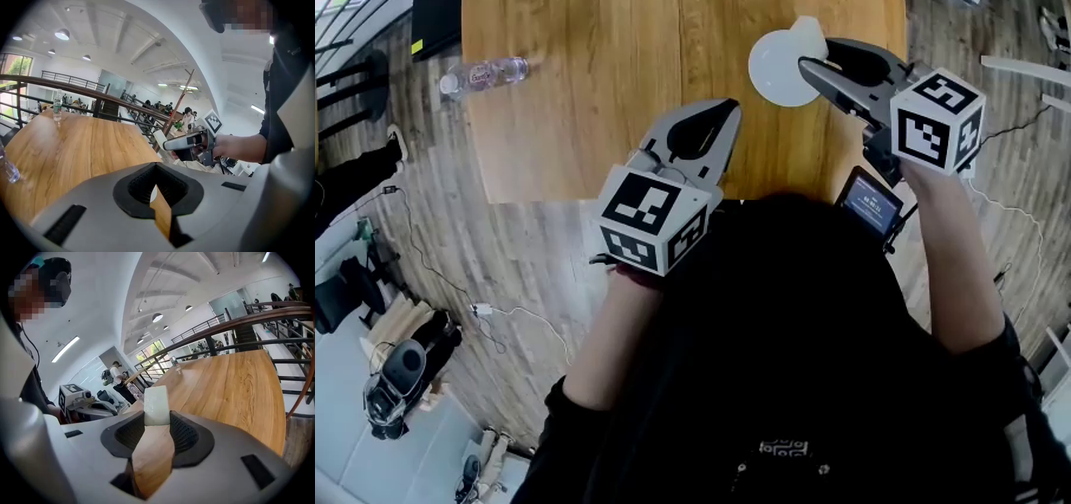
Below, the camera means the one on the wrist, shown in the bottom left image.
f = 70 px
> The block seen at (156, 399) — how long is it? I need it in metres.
0.058
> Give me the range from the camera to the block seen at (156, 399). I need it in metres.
0.106
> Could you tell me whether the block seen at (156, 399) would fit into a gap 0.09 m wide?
yep
